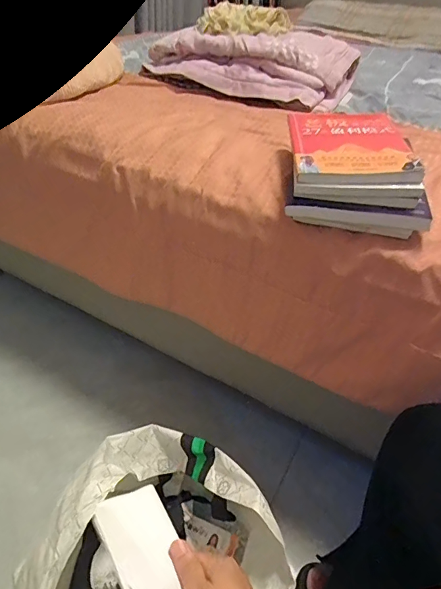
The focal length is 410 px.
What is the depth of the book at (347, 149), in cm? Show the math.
Opposite edges: (294, 165), (423, 167)
True size ~ 17.7 cm
Size in pixels = sqrt((423 - 294)**2 + (167 - 165)**2) = 129 px
Distance = focal length * true size / size in pixels = 410 * 17.7 / 129 = 56.3 cm
